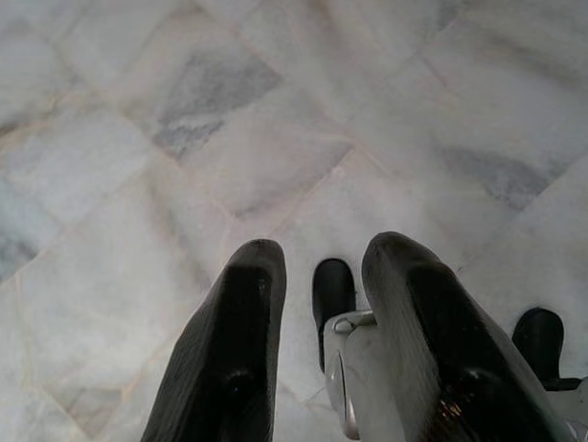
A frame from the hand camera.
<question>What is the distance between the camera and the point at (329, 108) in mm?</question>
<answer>703</answer>
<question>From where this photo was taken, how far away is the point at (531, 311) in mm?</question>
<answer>646</answer>
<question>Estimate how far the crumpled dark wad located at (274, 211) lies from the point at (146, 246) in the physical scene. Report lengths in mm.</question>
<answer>Not in view</answer>
